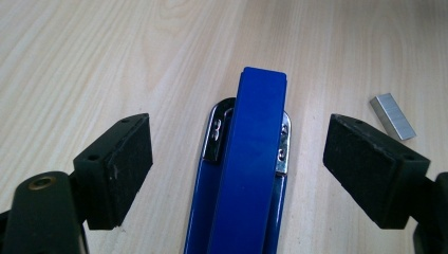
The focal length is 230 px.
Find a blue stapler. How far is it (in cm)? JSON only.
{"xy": [240, 187], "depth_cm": 10.3}
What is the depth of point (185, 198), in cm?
14.8
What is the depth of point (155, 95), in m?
0.177
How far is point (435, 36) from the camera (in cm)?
20.5
